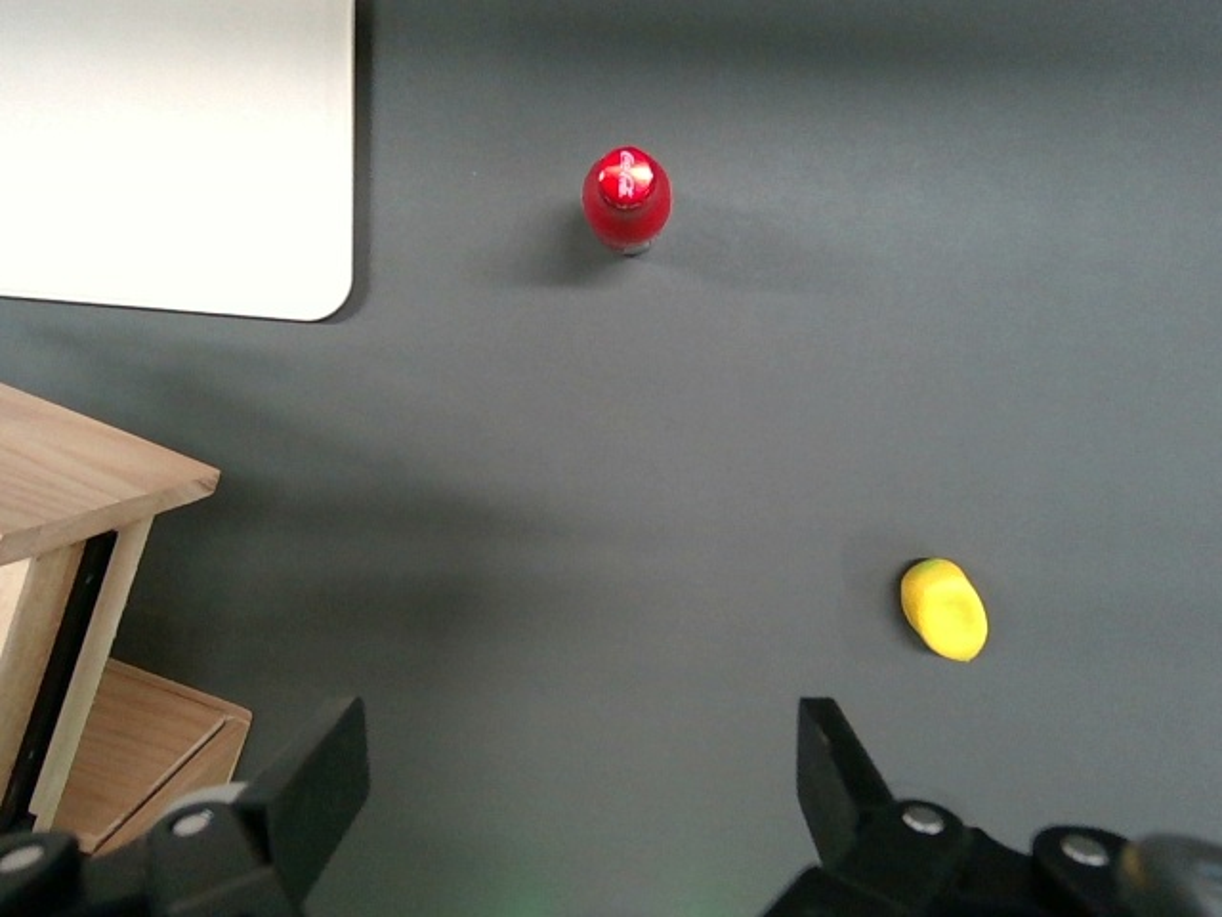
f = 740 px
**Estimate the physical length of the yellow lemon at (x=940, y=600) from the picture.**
7.8 cm

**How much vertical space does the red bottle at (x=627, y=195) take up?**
18.6 cm

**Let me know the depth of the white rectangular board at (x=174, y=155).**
52.7 cm

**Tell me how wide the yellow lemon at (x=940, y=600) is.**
5.2 cm

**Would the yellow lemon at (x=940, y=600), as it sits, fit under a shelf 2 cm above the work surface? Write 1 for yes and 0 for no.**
0

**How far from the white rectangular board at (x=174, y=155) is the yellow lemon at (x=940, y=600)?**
64.8 cm

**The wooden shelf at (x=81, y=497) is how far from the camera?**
32.2 cm

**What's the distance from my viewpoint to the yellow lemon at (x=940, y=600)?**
54.5 cm

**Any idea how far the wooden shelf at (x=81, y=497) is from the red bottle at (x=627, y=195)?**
28.4 cm

